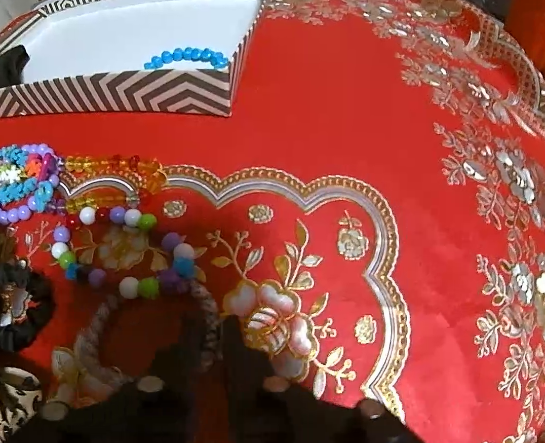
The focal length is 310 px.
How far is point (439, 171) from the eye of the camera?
0.594 ft

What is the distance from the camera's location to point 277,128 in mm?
188

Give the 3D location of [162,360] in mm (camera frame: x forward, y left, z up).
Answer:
(86, 34, -44)

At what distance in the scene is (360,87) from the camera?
21.7cm

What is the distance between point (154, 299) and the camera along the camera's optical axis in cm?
13.1

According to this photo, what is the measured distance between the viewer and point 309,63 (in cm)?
22.9

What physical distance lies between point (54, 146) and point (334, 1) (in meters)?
0.357

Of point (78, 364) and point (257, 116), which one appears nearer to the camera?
point (78, 364)

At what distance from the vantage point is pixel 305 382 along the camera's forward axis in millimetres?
118

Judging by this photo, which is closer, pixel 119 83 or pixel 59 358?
pixel 59 358

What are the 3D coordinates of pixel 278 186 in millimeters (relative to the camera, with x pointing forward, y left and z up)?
(165, -4, 19)

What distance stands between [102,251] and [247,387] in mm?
105

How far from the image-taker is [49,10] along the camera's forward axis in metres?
0.288

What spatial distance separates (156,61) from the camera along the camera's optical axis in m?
0.212

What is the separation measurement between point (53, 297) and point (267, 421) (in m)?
0.124

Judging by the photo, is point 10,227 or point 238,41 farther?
point 238,41

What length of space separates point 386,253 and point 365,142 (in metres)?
0.075
